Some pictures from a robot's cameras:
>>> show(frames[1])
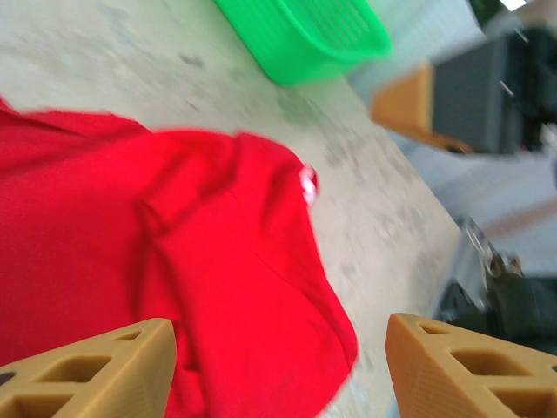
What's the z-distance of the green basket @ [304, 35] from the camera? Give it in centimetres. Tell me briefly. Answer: Roughly 39.0 centimetres from the viewpoint.
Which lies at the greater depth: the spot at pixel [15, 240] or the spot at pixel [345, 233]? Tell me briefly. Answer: The spot at pixel [345, 233], by depth.
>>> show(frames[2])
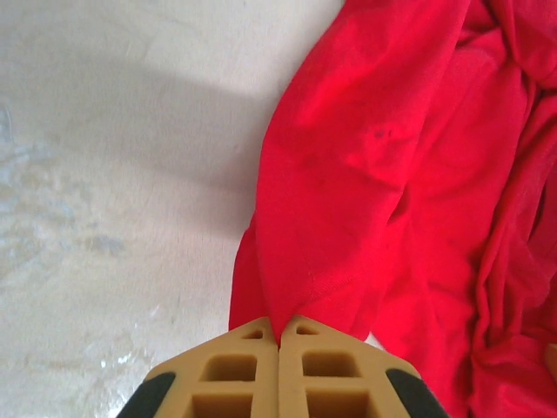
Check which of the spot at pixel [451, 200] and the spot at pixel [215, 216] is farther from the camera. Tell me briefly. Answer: The more distant is the spot at pixel [451, 200].
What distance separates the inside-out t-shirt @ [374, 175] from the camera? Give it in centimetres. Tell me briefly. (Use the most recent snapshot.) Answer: About 21.2 centimetres.
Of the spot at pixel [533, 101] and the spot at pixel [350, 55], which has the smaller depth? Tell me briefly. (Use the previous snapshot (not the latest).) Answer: It's the spot at pixel [533, 101].
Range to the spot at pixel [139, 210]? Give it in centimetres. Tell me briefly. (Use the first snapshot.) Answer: The depth is 20.3 centimetres.
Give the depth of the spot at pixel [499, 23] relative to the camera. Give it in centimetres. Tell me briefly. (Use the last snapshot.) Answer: Estimated at 26.7 centimetres.
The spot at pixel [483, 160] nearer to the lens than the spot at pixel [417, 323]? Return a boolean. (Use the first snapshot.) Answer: False
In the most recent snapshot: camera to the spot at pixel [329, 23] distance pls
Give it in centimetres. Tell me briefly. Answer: I'd say 23.9 centimetres.
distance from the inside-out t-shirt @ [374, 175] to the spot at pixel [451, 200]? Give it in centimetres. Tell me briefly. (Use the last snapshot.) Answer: Somewhere around 9.1 centimetres.
